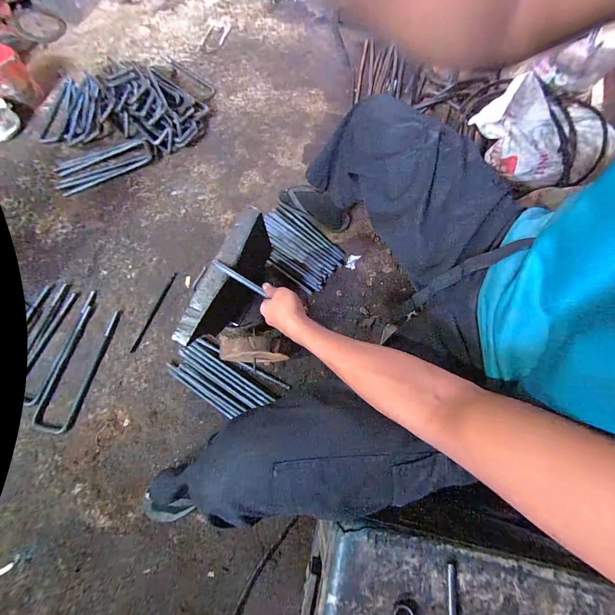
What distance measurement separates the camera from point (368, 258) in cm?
97.9

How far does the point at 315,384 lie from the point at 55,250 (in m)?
1.009

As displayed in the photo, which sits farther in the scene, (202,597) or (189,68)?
(189,68)

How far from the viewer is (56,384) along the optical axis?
2.803 feet

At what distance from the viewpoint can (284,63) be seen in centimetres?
130.4

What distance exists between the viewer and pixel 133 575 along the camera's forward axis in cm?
68.6

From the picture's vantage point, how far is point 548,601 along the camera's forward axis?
38.6 centimetres

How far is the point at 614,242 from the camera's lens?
0.207m

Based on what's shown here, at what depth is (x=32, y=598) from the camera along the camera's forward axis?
0.673 metres

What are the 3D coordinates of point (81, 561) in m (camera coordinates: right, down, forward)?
(-0.533, 0.600, 0.695)

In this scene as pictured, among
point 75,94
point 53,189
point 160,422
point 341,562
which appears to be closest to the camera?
point 341,562

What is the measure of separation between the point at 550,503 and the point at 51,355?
1168 mm

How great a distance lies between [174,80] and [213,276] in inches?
51.01

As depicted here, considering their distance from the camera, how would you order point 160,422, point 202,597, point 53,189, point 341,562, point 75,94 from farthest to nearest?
point 75,94 > point 53,189 > point 160,422 > point 202,597 > point 341,562

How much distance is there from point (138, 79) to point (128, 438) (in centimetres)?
127.1

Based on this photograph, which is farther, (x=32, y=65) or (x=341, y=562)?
(x=32, y=65)

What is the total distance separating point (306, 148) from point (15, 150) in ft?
3.924

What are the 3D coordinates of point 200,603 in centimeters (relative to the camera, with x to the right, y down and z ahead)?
(-23.7, 65.8, 65.3)

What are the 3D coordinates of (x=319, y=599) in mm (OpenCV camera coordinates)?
(17, 419, 422)

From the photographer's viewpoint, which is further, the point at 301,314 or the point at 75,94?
the point at 75,94

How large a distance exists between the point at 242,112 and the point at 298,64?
0.343 m

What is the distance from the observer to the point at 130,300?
946mm

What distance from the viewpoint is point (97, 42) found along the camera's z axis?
144.5 cm
